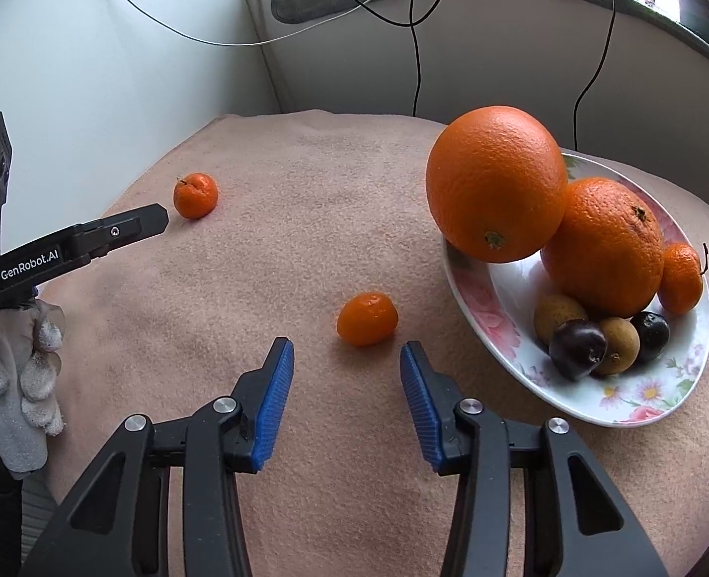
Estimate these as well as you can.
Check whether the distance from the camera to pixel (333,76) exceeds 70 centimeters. No
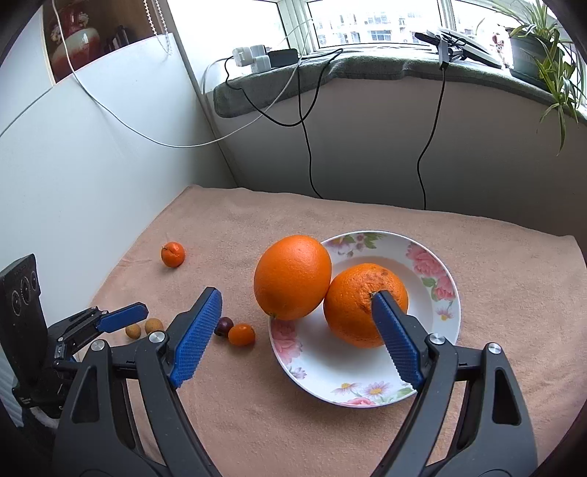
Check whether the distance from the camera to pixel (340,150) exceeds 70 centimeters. No
